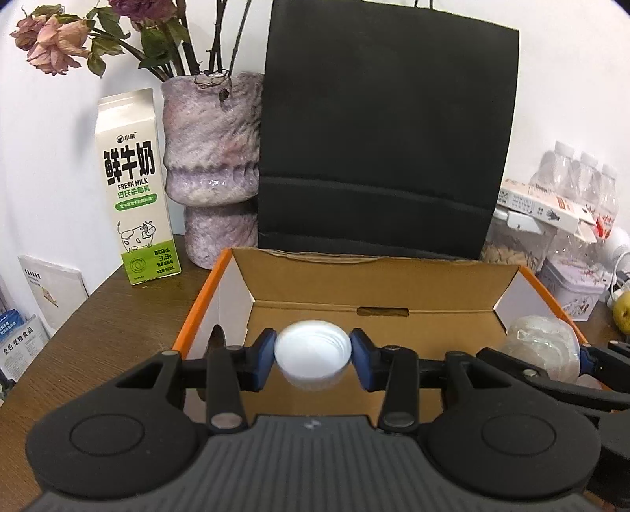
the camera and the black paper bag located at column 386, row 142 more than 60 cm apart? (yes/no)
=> No.
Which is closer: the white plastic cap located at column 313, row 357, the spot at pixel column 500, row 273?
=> white plastic cap located at column 313, row 357
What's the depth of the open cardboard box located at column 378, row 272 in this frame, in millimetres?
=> 286
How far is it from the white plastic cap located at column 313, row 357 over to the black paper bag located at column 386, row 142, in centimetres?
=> 21.6
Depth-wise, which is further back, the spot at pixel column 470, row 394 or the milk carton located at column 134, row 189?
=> milk carton located at column 134, row 189
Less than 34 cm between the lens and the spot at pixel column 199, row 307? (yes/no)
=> Yes.
